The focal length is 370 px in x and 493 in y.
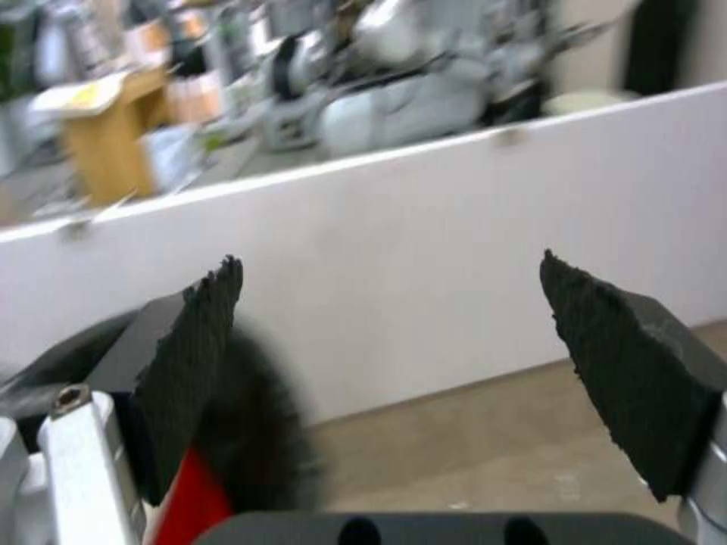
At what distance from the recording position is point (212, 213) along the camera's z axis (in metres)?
0.58

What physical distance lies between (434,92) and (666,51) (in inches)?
34.62

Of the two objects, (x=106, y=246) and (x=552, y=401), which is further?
(x=552, y=401)

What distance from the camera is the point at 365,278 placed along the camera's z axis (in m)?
0.66

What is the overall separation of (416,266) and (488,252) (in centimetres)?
13.2

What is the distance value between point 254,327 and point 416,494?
36.3 centimetres

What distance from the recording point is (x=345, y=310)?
0.68m

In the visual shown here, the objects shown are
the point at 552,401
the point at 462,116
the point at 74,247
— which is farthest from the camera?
the point at 462,116

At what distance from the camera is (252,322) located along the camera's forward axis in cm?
67.0

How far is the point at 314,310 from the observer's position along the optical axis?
2.208ft

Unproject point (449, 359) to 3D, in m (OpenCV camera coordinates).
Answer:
(0.171, 0.132, 0.751)

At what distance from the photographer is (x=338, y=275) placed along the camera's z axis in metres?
0.65

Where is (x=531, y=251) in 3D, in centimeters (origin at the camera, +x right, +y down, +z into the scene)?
(30.7, -2.9, 68.2)

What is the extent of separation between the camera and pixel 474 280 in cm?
68.9

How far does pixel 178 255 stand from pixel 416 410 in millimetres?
504

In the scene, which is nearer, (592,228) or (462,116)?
(592,228)

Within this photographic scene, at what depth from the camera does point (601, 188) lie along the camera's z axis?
65.2 cm

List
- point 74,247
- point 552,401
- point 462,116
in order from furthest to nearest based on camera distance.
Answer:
point 462,116 > point 552,401 > point 74,247

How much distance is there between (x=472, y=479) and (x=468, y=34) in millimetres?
798

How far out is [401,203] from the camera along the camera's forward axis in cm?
61.8

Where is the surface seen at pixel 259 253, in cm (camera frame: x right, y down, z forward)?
(-17.6, -2.3, 61.9)

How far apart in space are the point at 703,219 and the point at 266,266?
0.81 metres

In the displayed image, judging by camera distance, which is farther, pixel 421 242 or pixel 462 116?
pixel 462 116
